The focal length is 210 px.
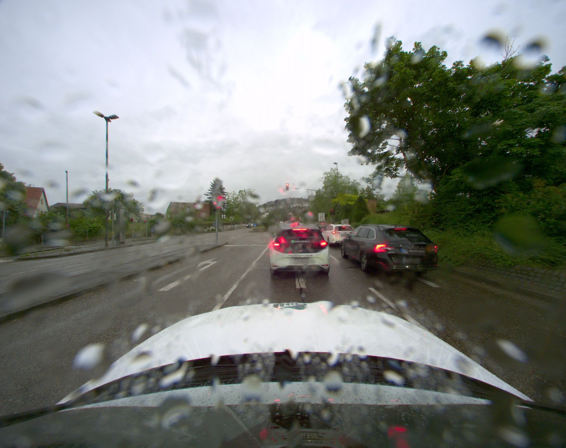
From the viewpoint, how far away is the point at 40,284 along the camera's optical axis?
513 cm

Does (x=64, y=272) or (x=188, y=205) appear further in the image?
(x=188, y=205)

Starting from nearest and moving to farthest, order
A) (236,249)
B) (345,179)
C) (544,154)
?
(544,154), (236,249), (345,179)

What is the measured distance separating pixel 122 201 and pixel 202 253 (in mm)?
73732

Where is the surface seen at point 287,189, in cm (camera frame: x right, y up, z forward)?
(8, 455, 2933)

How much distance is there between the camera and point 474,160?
9.99m

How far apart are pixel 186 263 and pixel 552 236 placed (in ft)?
38.5

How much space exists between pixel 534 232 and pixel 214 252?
41.0ft

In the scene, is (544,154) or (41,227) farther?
(41,227)

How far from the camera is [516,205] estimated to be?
6.77 m

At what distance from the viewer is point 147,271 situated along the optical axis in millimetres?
6877

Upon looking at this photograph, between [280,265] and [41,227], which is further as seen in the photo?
[41,227]

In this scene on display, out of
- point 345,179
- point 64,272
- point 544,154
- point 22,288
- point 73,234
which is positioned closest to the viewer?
point 22,288

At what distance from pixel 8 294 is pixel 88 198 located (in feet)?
261

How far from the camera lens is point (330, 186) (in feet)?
176

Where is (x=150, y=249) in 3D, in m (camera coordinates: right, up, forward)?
(-8.87, -1.74, 13.79)

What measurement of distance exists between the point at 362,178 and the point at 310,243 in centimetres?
1119

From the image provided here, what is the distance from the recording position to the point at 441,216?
1008 cm

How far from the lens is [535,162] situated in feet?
22.5

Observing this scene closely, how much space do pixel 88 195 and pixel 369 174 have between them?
8445 centimetres

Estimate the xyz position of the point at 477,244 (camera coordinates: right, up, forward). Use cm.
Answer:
(622, -69, 691)

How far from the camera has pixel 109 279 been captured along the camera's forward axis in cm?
562

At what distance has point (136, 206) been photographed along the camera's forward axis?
228 feet
